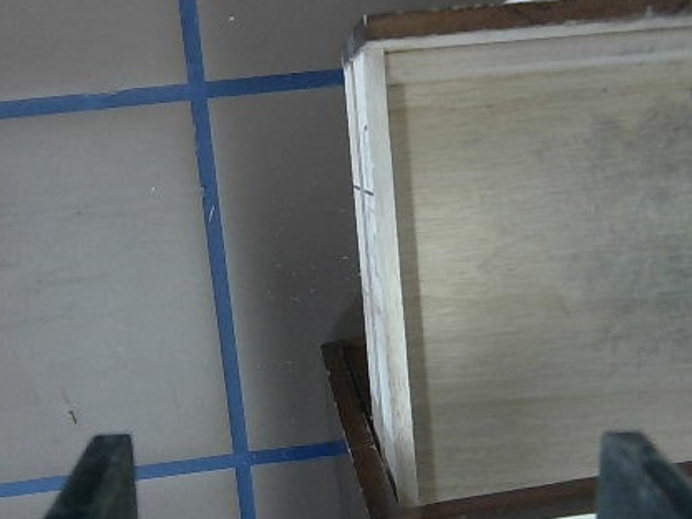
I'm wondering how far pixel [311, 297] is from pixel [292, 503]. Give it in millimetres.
142 millimetres

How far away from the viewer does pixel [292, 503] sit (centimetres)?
52 centimetres

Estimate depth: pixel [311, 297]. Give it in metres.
0.49 metres

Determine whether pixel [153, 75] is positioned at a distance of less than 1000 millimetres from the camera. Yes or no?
yes

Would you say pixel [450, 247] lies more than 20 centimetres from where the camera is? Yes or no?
yes

